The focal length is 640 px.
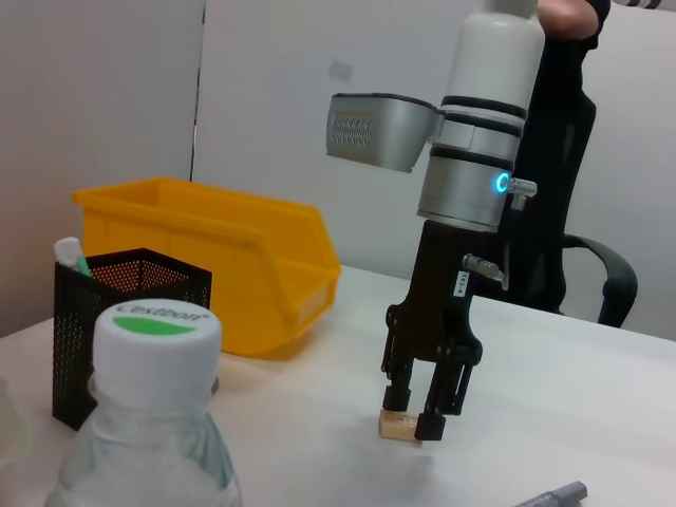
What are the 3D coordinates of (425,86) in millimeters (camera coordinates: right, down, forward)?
(121, -219, 831)

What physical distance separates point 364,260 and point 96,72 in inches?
16.55

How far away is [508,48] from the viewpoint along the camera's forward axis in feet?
1.201

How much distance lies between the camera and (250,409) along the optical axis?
0.481m

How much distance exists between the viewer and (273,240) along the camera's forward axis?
0.649 metres

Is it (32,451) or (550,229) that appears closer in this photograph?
(32,451)

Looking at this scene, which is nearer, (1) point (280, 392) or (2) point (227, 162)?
(1) point (280, 392)

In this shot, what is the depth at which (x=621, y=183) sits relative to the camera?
2.377 metres

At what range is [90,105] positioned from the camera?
2.216 feet

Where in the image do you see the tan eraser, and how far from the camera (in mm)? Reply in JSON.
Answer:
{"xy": [399, 426], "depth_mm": 463}

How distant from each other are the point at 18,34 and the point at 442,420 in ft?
1.563

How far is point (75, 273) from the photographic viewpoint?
1.303 feet

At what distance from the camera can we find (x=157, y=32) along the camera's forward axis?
30.37 inches

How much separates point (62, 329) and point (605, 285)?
3.965 feet

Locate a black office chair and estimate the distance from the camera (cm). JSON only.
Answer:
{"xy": [620, 277], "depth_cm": 135.0}

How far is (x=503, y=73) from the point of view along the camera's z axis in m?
0.369

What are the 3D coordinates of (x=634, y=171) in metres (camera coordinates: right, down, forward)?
(1.102, -0.308, 2.360)

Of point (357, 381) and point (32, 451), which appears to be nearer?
point (32, 451)

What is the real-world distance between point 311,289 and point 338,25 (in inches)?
16.48
